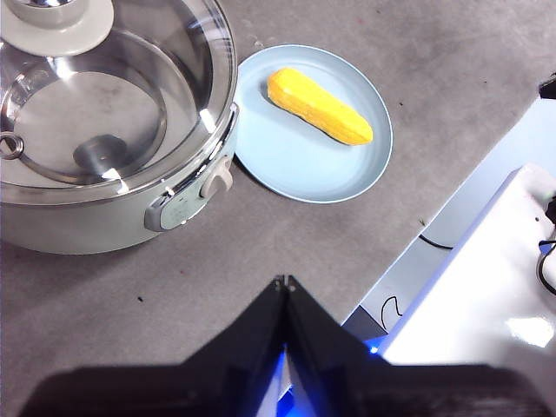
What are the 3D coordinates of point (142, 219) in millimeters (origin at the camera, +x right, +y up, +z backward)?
(-103, -8, -288)

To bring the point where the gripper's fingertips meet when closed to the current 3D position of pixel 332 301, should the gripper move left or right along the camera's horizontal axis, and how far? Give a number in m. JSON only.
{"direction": "right", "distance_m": 0.048}

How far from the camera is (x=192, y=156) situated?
269 millimetres

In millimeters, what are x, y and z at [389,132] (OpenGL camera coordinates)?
(123, 90, -464)

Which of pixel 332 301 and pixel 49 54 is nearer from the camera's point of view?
pixel 49 54

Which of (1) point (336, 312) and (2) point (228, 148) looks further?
(1) point (336, 312)

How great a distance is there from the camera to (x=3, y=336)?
32.0 centimetres

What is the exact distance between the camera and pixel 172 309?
35.9 centimetres

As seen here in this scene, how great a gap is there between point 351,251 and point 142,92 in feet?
0.855

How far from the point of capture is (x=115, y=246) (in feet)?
1.041

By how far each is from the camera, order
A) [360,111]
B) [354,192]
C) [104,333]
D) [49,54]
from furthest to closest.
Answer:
[360,111] > [354,192] > [104,333] > [49,54]

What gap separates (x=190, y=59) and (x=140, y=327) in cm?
24.0

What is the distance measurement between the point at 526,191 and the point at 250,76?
1.267 ft

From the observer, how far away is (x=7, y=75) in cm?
33.1

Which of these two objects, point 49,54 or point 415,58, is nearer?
point 49,54

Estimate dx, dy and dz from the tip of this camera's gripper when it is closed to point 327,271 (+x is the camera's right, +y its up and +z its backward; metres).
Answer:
(0.044, -0.038, -0.275)

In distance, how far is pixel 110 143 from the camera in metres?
0.351

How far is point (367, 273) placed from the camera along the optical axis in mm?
418

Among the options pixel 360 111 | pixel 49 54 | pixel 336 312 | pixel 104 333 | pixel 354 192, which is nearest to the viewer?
pixel 49 54

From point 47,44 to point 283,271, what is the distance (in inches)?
10.52

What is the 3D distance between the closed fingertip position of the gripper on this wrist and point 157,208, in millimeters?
175

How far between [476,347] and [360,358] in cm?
40.9

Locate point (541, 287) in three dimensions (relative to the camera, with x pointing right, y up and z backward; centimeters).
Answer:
(30.2, -9.2, -46.6)

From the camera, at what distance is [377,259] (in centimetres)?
42.6

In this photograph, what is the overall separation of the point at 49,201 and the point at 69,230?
0.042 meters

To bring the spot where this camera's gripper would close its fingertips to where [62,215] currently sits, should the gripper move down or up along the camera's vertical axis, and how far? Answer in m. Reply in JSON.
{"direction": "up", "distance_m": 0.023}

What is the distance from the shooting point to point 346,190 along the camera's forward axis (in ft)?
1.412
